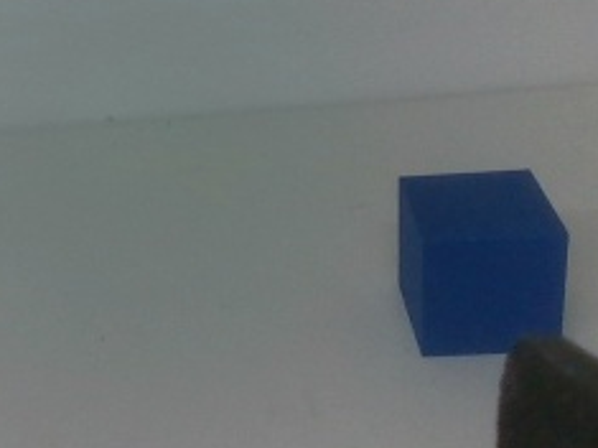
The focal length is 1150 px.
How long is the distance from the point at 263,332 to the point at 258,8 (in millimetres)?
219

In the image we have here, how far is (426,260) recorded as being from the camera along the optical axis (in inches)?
16.41

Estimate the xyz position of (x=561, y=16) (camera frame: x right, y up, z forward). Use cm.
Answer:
(13.6, 11.0, 63.4)

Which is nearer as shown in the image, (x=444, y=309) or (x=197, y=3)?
(x=444, y=309)

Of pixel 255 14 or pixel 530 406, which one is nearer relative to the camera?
pixel 530 406

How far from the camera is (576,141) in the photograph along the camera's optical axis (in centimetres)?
59.7

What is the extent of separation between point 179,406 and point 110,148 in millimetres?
222

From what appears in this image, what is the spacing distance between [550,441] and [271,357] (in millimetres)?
334

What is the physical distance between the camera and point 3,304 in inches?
18.79

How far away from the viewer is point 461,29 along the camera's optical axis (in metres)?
0.631

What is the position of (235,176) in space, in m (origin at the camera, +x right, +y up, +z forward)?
(-0.031, 0.023, 0.573)

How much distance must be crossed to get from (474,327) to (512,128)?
0.204 metres

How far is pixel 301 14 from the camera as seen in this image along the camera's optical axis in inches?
24.24

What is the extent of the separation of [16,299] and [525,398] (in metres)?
0.390

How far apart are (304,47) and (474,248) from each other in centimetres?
24.2

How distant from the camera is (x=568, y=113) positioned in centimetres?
62.4

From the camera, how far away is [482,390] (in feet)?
1.398

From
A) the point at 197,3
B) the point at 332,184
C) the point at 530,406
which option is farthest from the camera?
the point at 197,3

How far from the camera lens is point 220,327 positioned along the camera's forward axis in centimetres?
46.1

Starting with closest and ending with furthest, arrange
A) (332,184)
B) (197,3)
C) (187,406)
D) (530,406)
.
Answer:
(530,406) < (187,406) < (332,184) < (197,3)

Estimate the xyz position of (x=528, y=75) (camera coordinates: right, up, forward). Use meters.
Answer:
(0.122, 0.081, 0.649)

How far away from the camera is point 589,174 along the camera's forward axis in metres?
0.565

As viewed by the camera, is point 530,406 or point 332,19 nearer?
point 530,406
